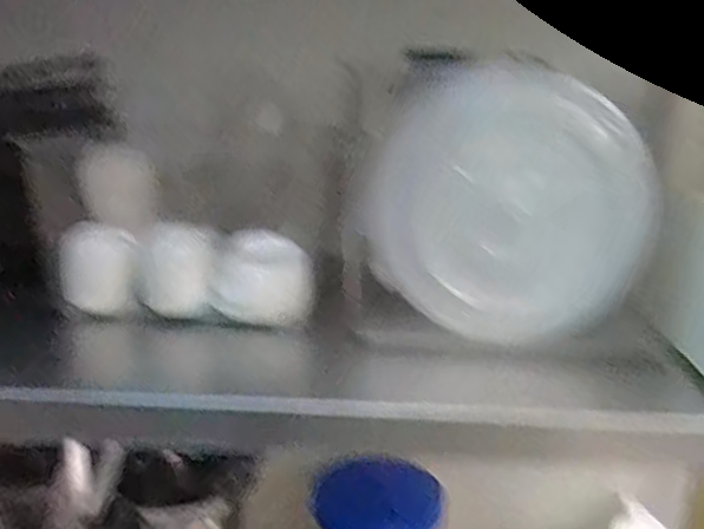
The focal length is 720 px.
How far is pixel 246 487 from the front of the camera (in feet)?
2.157

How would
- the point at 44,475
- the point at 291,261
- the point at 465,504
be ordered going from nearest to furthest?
1. the point at 291,261
2. the point at 44,475
3. the point at 465,504

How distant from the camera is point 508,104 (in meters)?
0.373

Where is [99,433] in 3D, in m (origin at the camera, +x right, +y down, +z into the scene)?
(-0.210, 0.141, 0.599)

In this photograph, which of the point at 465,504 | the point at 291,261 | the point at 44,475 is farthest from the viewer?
the point at 465,504

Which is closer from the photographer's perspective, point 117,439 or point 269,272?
point 269,272

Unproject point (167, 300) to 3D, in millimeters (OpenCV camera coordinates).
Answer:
(-114, 22, 446)

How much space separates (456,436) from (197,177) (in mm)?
351

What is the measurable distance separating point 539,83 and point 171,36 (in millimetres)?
281

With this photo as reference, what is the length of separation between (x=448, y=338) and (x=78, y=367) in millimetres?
239

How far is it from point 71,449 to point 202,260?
256 mm

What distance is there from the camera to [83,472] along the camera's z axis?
602mm

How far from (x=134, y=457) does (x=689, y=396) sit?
17.27 inches

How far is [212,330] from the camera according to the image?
44.8 cm

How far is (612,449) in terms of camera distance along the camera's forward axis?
685 mm

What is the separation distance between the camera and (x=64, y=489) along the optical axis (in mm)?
601

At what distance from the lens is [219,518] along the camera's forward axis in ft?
2.129

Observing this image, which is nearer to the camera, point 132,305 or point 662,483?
point 132,305

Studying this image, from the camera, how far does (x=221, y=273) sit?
44.8 centimetres

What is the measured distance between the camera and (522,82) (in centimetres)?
37.2

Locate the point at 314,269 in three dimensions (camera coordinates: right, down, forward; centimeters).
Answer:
(-2.3, 0.3, 44.2)

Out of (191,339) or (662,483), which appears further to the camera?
(662,483)

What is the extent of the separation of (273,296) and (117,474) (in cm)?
27.4
